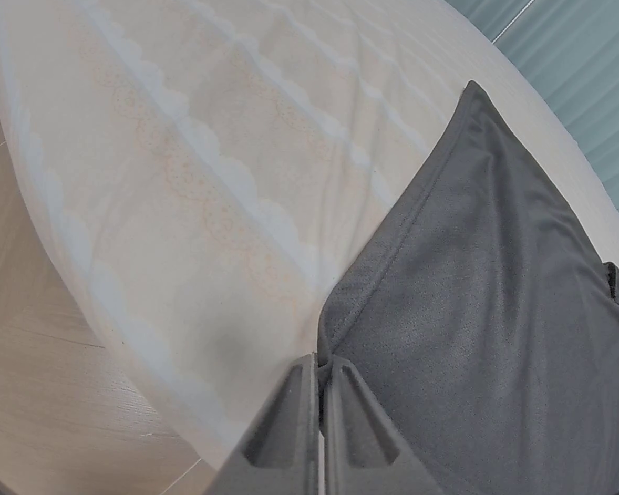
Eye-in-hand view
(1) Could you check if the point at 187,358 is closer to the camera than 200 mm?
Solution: Yes.
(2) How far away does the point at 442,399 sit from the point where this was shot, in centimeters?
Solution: Approximately 12.3 cm.
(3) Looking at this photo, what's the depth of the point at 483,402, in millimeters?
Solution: Approximately 130 mm.
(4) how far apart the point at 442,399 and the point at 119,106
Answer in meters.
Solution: Approximately 0.226 m.
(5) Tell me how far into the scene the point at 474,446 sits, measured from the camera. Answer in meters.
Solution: Approximately 0.120 m.
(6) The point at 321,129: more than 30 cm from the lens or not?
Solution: No.
